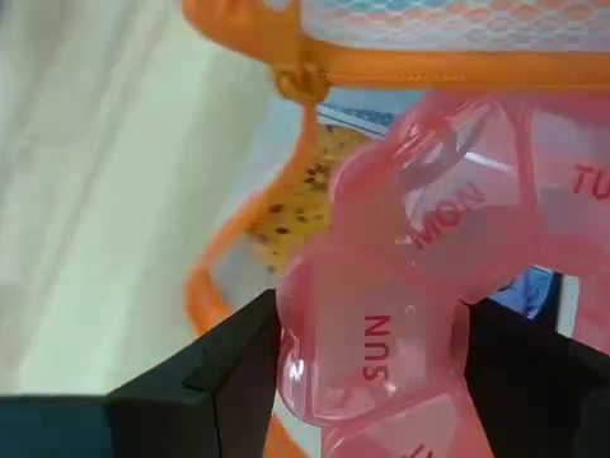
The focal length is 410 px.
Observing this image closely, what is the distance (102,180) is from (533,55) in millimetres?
176

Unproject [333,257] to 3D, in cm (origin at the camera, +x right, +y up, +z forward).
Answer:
(0.6, -0.6, 8.9)

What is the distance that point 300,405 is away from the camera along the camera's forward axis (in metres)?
0.09

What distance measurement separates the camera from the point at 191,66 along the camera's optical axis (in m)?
0.19

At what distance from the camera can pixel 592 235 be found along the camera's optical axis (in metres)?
0.09

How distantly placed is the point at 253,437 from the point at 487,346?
50 mm

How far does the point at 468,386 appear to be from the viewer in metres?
0.09

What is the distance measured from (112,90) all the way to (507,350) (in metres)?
0.19

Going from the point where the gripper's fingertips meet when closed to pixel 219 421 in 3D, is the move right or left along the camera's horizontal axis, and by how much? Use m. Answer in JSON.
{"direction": "left", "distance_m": 0.028}

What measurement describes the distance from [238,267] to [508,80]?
138mm

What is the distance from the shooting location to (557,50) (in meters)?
0.09

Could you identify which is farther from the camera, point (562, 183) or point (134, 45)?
point (134, 45)

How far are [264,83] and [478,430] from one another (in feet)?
0.52

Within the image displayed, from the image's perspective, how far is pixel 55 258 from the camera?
0.630 ft

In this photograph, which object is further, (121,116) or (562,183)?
(121,116)

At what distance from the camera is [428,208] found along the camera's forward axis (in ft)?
0.29

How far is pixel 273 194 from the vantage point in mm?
190

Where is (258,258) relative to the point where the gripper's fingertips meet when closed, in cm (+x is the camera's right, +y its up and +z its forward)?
(-3.7, 0.5, 8.3)

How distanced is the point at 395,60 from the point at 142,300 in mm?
155

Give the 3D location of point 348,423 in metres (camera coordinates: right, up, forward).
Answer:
(0.010, -0.044, 0.093)

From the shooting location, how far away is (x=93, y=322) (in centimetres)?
19.3

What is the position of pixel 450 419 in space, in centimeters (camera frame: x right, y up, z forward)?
(3.4, -4.5, 9.4)

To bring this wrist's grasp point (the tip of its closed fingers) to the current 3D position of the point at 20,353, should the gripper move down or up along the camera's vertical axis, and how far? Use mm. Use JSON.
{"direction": "down", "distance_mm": 38}

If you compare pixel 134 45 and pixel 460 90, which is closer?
pixel 460 90

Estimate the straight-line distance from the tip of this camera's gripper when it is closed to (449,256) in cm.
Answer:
2.8
